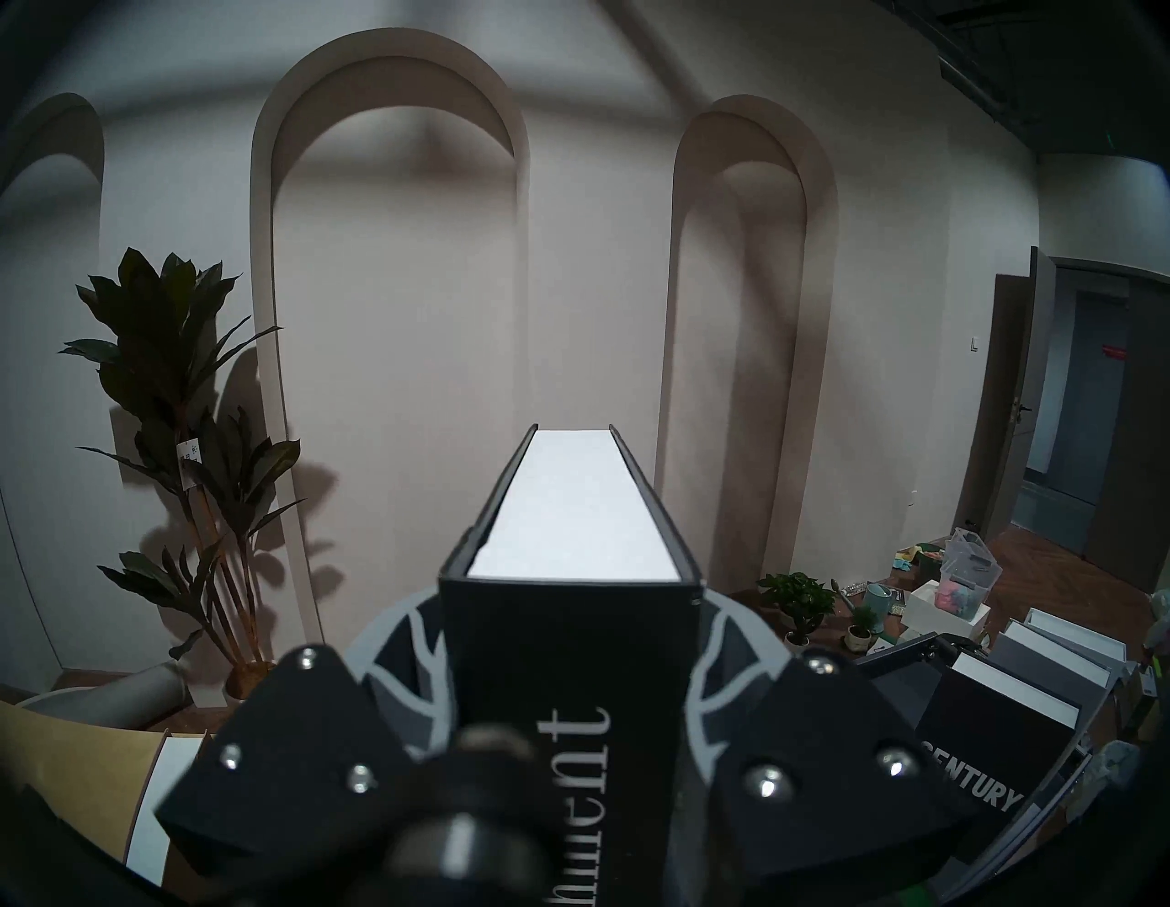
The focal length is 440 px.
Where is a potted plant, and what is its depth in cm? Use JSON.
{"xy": [798, 596], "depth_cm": 182.5}
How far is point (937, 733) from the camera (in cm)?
36.5
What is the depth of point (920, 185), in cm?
175.6
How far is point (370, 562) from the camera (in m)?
1.64
